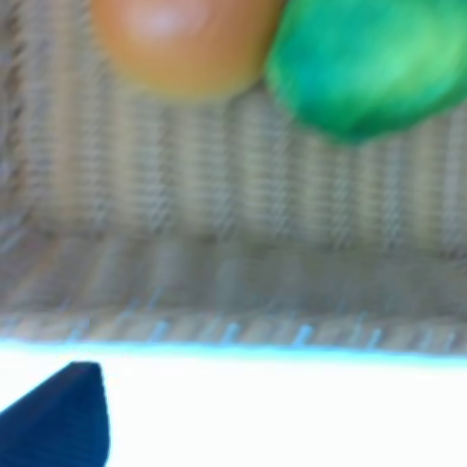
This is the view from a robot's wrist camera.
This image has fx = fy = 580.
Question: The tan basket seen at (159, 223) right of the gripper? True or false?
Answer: false

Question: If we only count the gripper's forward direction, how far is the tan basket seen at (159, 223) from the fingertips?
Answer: 133 mm.

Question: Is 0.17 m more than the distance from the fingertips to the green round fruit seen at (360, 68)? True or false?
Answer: true

